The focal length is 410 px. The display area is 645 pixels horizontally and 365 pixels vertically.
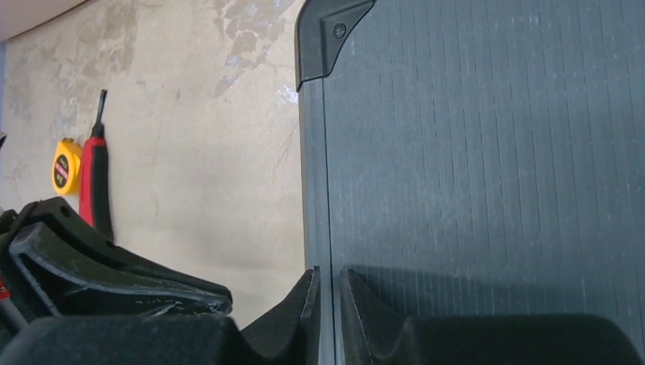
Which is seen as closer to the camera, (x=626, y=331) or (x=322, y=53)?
(x=626, y=331)

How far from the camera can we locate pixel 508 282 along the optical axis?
0.407ft

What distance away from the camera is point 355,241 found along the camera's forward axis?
0.15 metres

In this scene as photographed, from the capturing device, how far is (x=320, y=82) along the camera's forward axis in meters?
0.16

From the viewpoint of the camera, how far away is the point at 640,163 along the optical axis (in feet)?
0.35

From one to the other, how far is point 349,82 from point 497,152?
0.06 m

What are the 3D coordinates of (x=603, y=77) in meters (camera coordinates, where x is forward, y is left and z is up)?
(0.112, -0.080, 0.030)

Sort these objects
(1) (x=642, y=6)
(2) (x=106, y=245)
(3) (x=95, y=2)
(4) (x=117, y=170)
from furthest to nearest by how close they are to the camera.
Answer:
(3) (x=95, y=2) → (4) (x=117, y=170) → (2) (x=106, y=245) → (1) (x=642, y=6)

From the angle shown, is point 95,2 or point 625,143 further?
point 95,2

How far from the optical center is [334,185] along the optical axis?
15.7 centimetres

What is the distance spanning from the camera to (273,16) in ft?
1.05

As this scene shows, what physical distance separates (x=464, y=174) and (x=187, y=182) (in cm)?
30.2

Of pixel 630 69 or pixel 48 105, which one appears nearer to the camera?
pixel 630 69

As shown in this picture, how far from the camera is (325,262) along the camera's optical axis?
158 mm

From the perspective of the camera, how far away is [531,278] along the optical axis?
12.1cm

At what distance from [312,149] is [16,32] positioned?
0.66 meters

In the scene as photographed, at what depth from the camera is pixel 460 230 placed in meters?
0.13

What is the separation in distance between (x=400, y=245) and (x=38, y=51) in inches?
26.14

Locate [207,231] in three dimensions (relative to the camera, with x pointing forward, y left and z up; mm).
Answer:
(362, 100, -43)

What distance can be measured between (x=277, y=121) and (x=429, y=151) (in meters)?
0.20

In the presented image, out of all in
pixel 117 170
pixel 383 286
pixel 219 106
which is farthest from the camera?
pixel 117 170

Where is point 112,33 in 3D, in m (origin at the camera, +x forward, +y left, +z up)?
(0.472, 0.243, 0.172)

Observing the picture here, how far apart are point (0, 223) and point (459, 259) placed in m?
0.23
